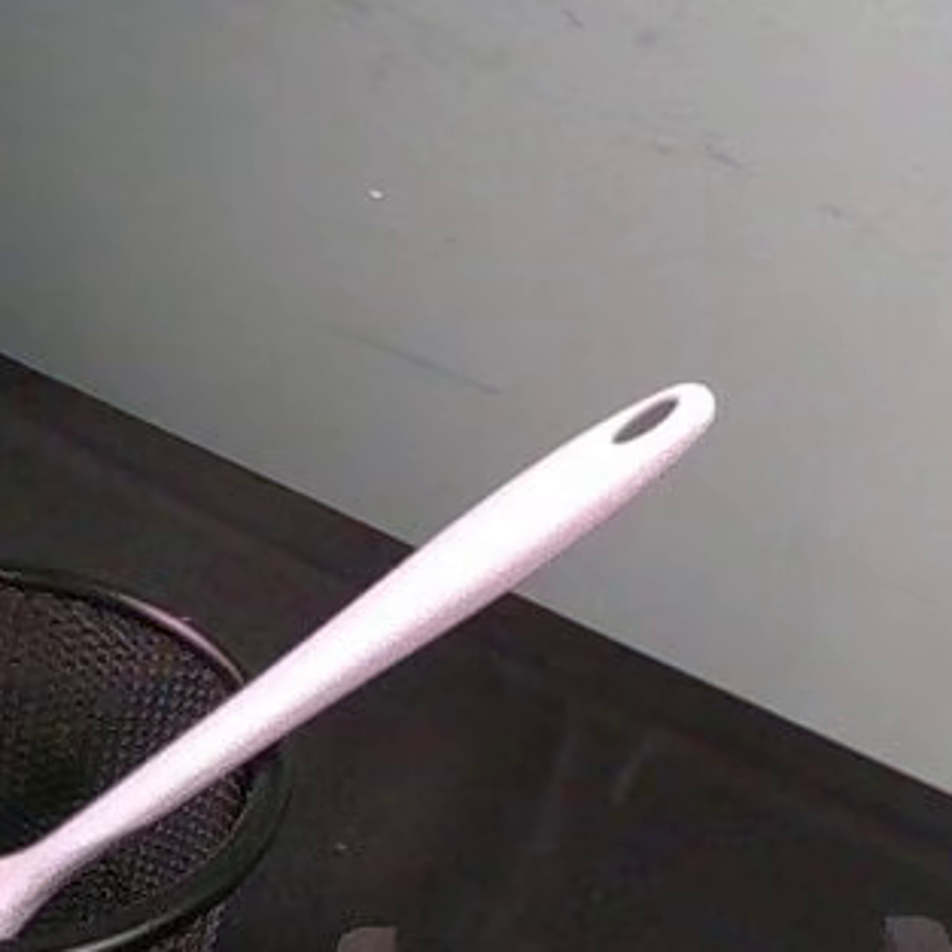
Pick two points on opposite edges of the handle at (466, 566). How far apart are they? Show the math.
Actual size: about 12.7 cm
Endpoints: (43, 872), (707, 393)
Apparent size = sqrt((707 - 43)^2 + (872 - 393)^2) = 819 px
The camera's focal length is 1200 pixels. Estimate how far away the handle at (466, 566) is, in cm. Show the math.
Distance from the camera = focal length * actual size / apparent size = 1200 * 12.7 / 819 = 18.6 cm
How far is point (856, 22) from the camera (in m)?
0.626
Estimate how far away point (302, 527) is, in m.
0.424
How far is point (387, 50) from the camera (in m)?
0.703
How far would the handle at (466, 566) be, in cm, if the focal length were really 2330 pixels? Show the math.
Distance from the camera = focal length * actual size / apparent size = 2330 * 12.7 / 819 = 36.1 cm
